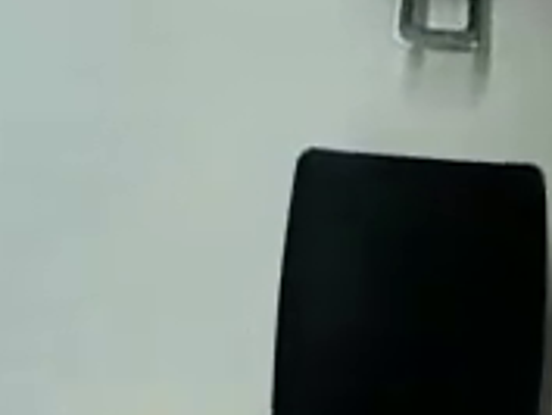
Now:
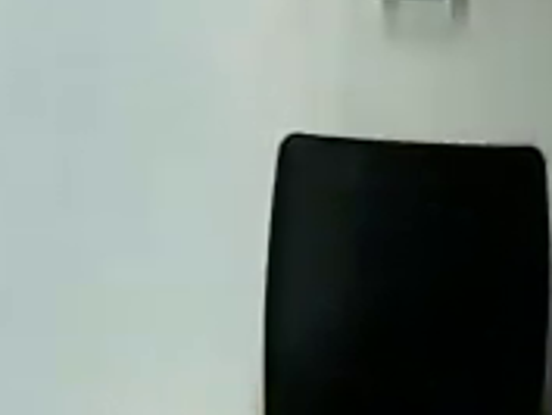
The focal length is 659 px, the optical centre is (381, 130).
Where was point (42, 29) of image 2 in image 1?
[85, 51]
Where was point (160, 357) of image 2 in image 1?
[184, 365]
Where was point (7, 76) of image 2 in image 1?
[49, 93]
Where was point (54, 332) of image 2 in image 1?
[80, 337]
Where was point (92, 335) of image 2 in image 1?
[117, 341]
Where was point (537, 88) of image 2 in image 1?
out of view
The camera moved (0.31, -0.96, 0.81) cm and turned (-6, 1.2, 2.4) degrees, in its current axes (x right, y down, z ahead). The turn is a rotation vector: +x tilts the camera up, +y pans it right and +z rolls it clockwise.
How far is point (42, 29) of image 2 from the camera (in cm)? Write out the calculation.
Match in image 1: (85, 51)
Lens distortion: too large to triangulate
Depth by eye ≈ 16.7 cm
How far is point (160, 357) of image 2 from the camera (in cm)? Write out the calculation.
Match in image 1: (184, 365)
Lens distortion: too large to triangulate
Depth by eye ≈ 13.5 cm
